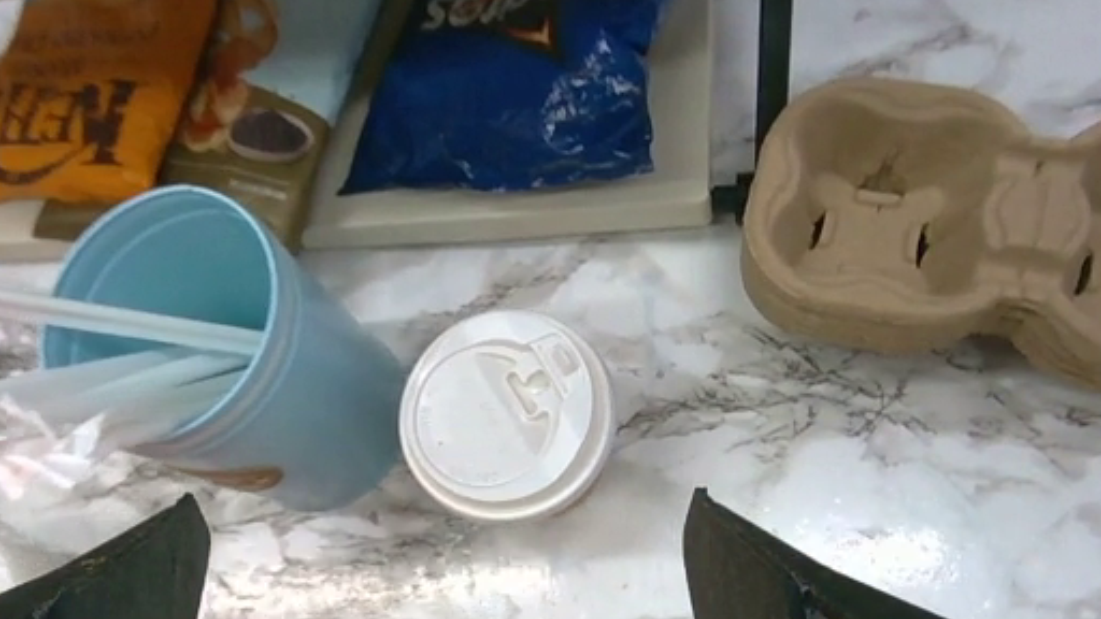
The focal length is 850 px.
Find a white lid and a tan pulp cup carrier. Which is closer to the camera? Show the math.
White lid: pixel (506, 411), depth ≈ 33.8 cm
Tan pulp cup carrier: pixel (912, 222), depth ≈ 37.5 cm
Comparison: 33.8 < 37.5
Closer to the camera: white lid
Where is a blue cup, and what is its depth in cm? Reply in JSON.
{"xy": [302, 433], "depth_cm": 35.9}
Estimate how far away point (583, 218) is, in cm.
43.3
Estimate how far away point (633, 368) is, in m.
0.433
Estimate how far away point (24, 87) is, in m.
0.490
